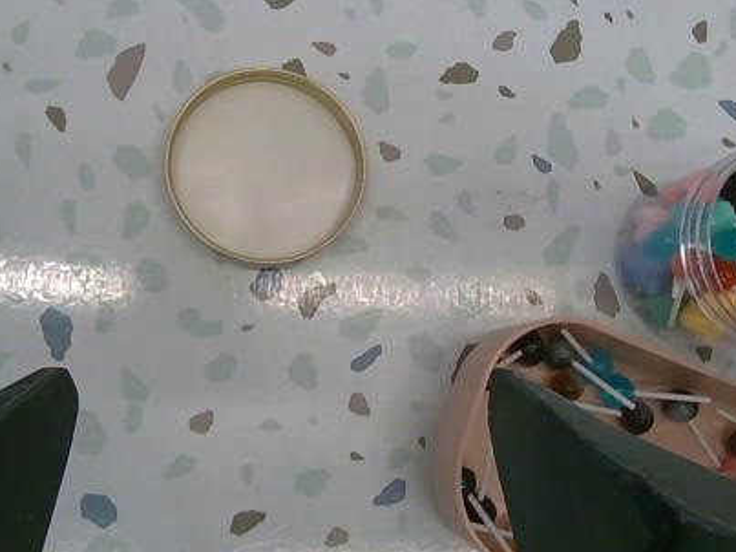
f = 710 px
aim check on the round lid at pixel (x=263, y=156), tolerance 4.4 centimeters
No

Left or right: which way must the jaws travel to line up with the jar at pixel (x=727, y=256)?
Right.

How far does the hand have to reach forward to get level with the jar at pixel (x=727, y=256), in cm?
12.0 centimeters more.

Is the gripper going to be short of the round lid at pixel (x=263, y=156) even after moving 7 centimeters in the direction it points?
Yes

